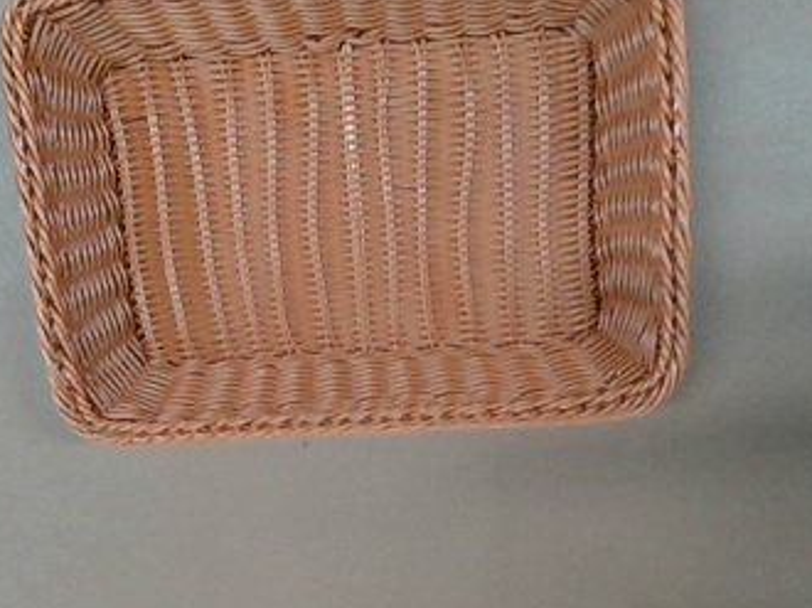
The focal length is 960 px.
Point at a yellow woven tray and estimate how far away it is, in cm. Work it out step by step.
Pixel: (340, 185)
Endpoints: (26, 212), (684, 168)
Size in the image = √((684 − 26)² + (212 − 168)²) = 659 px
Physical size ≈ 34.2 cm
Distance = focal length × physical size / size in the image = 960 × 34.2 / 659 = 49.8 cm
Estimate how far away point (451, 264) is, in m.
0.559
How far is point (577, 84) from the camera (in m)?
0.534
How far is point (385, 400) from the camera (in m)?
0.534
